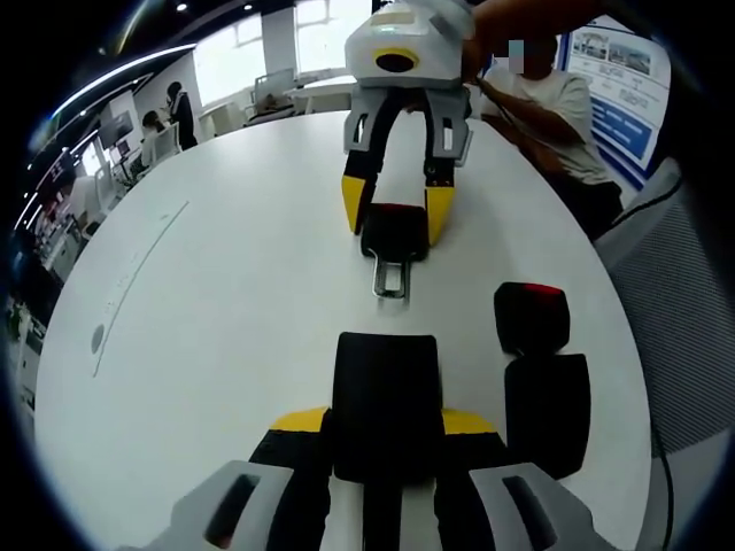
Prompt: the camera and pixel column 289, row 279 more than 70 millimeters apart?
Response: Yes.

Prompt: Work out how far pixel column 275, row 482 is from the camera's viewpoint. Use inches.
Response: 1.9 inches.

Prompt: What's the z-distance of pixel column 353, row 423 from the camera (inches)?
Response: 3.6 inches.

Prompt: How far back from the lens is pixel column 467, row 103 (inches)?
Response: 5.1 inches.

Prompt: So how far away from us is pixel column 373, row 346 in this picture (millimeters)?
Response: 111 millimeters.

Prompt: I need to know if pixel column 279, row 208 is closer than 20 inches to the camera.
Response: Yes.

